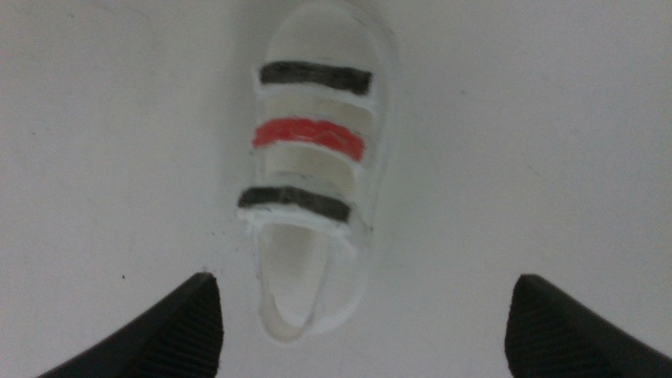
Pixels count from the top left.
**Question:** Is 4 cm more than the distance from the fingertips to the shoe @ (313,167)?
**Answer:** no

